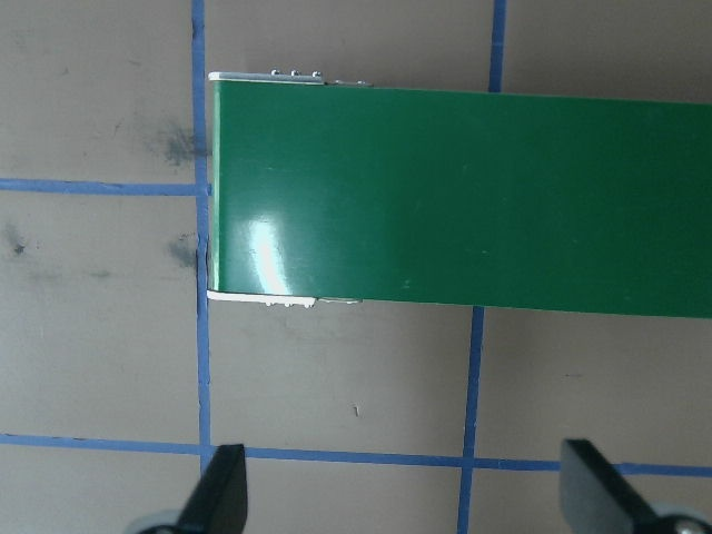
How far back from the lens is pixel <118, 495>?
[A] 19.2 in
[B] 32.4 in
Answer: [A] 19.2 in
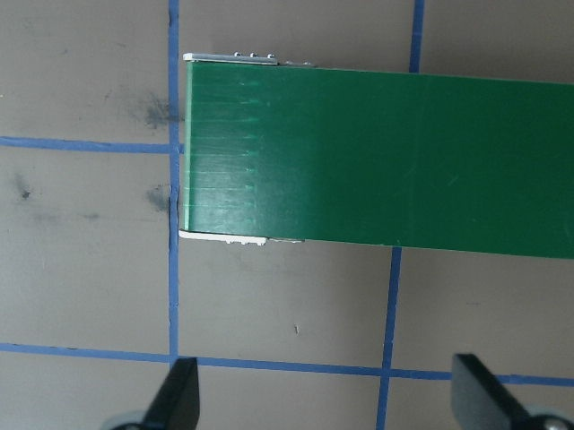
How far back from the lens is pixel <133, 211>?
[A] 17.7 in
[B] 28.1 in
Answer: [A] 17.7 in
